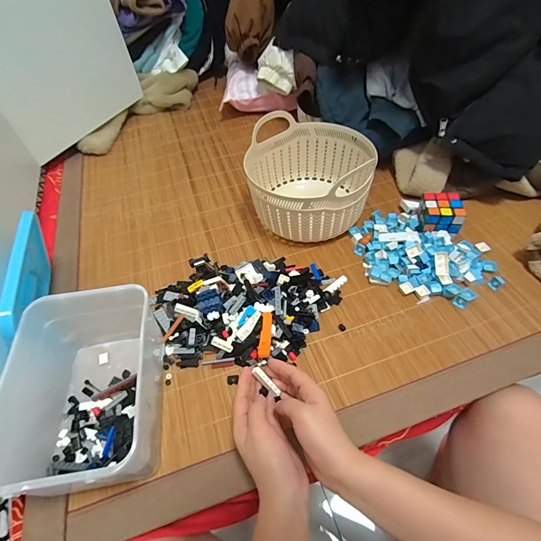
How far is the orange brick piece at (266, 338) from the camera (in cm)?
47.2
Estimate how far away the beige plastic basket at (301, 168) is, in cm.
61.0
